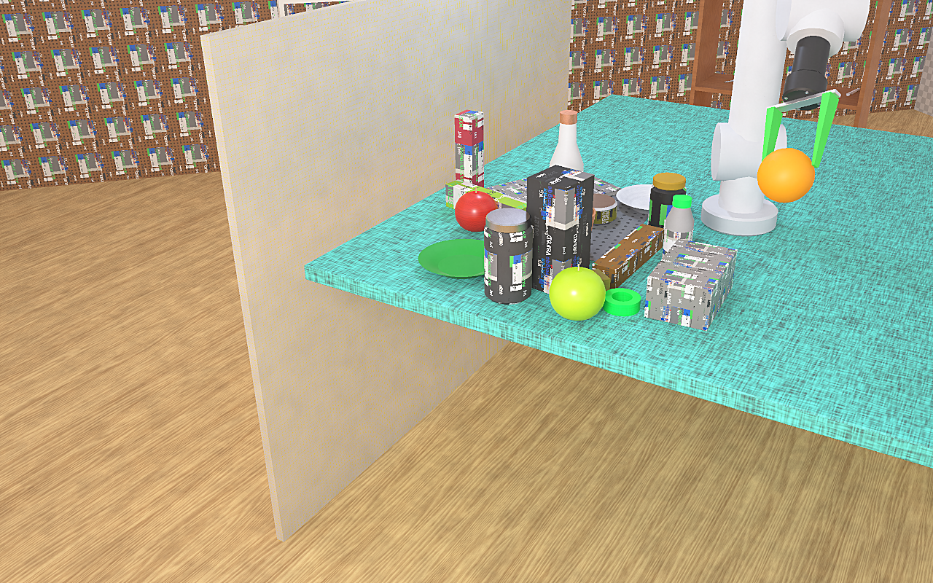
Query: Check which of the box at column 559, row 221 and the jar at column 664, row 197 is farther from the camera.
Result: The jar.
Query: How far from the camera would you say the plate at column 455, row 258 is?
Result: 1.49 m.
Query: Is point column 506, row 41 more in the foreground than point column 310, row 445? Yes or no?
Result: No.
